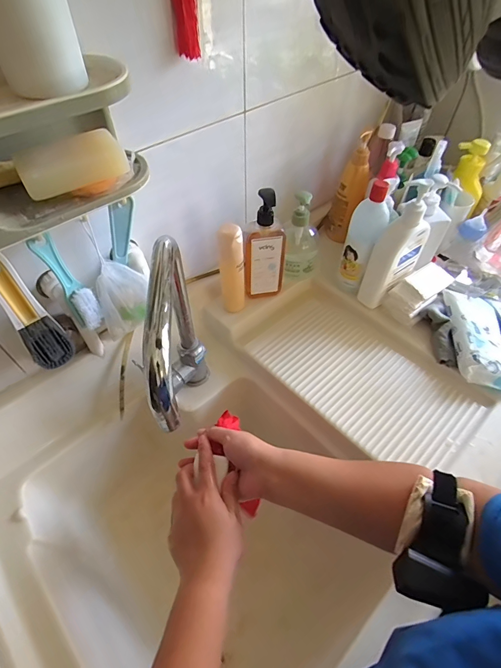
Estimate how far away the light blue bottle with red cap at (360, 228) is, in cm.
63.1
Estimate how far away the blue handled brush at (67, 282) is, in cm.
44.7
